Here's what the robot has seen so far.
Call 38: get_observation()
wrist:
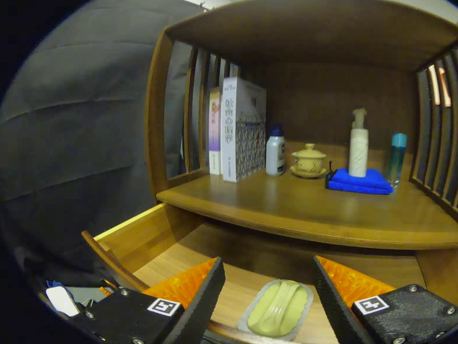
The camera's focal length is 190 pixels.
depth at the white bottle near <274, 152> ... 42 cm
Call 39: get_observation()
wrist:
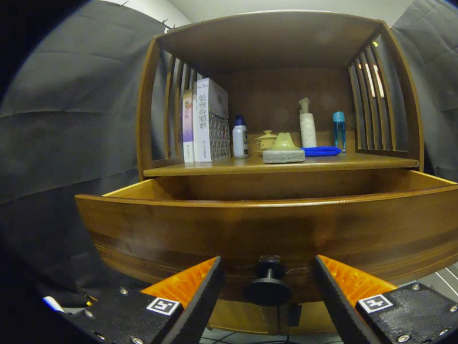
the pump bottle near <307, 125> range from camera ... 51 cm
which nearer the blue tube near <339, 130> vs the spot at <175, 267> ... the spot at <175, 267>
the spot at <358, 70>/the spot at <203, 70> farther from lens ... the spot at <203, 70>
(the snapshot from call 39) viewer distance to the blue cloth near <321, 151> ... 43 cm
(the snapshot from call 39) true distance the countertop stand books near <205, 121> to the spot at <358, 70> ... 49 cm
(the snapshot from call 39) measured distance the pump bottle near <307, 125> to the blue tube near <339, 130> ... 10 cm
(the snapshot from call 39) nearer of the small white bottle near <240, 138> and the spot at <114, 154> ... the small white bottle near <240, 138>
